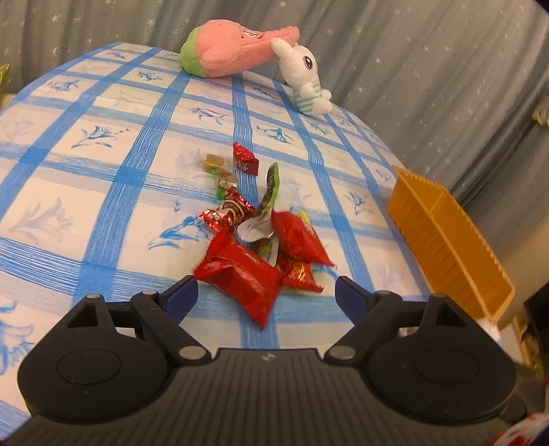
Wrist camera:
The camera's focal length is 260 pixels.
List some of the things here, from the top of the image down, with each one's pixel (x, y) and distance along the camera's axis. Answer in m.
pink plush toy: [216, 48]; 0.379 m
white plush toy: [298, 66]; 0.427 m
red twist-wrapped candy: [244, 159]; 0.273 m
red candy packet: [233, 199]; 0.225 m
red twist-wrapped candy: [235, 209]; 0.215 m
red candy packet: [298, 239]; 0.188 m
orange plastic basket: [457, 262]; 0.237 m
red candy packet: [227, 265]; 0.159 m
red candy packet: [297, 274]; 0.191 m

